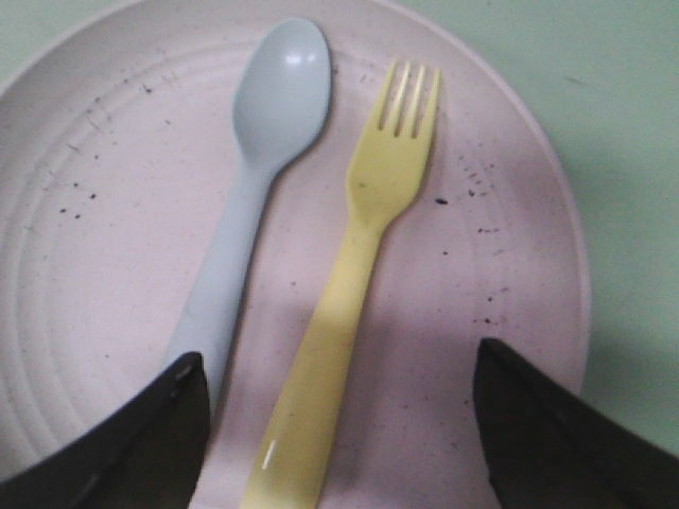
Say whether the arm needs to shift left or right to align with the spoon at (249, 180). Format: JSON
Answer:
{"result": "left"}
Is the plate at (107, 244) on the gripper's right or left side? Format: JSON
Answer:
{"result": "left"}
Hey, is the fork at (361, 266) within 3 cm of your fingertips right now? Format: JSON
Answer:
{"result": false}
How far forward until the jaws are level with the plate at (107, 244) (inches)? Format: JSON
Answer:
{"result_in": 2.8}
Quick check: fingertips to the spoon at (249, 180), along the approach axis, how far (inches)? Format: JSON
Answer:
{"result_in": 3.2}
